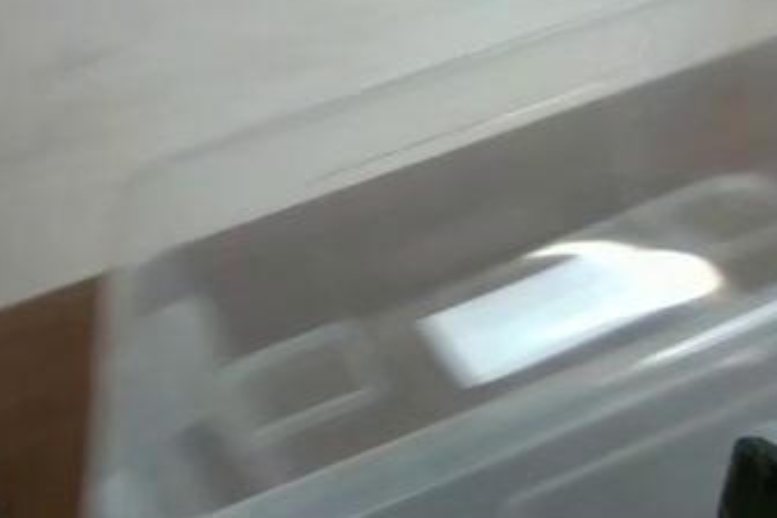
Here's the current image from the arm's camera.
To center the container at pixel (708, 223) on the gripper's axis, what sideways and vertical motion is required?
Right: 21.2 cm and down: 13.3 cm.
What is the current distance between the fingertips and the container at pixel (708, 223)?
About 42.3 cm.
